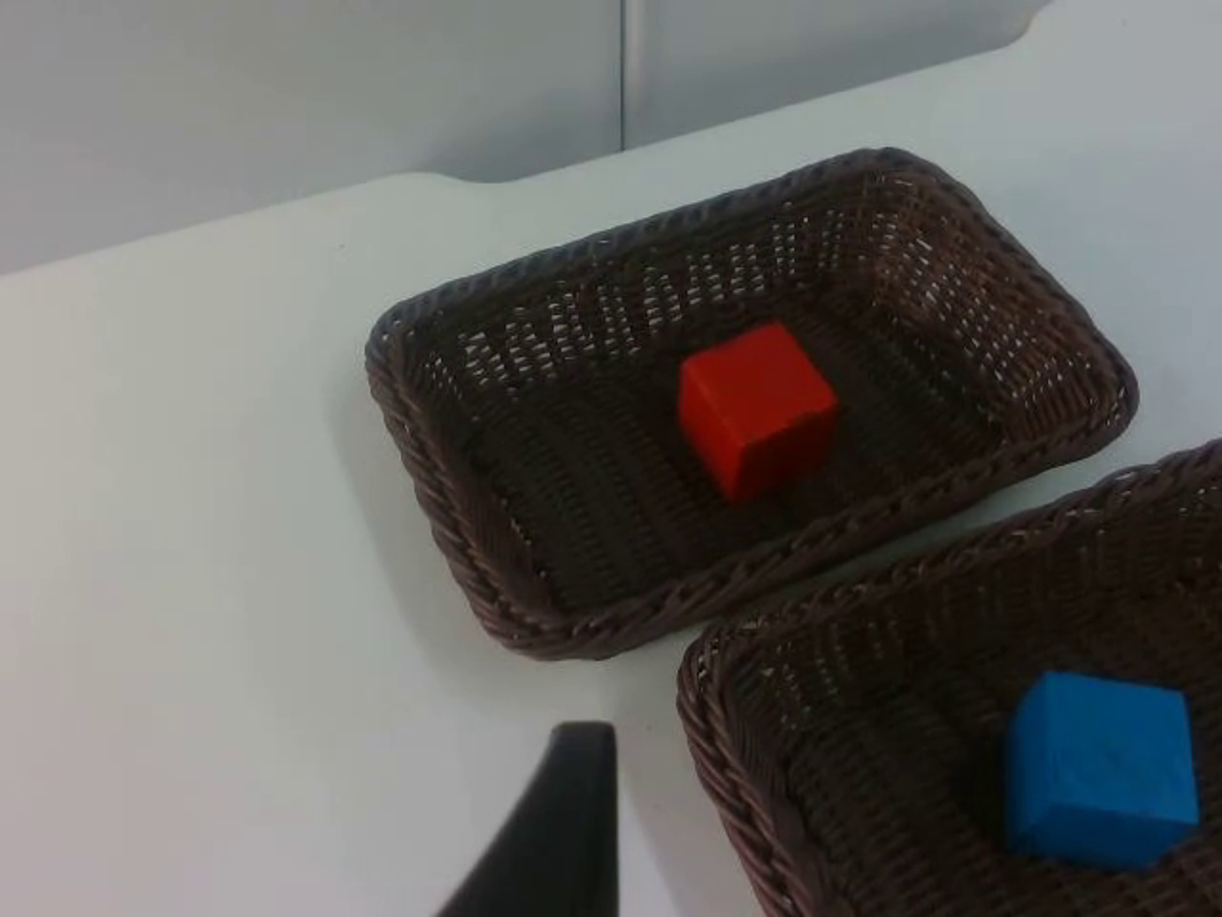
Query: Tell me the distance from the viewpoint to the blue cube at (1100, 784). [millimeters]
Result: 395 millimeters, roughly.
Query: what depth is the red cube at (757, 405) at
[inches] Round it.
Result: Maybe 19 inches.
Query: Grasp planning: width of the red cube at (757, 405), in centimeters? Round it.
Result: Maybe 6 centimeters.
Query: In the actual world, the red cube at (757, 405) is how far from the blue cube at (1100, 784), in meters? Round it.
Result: ~0.19 meters
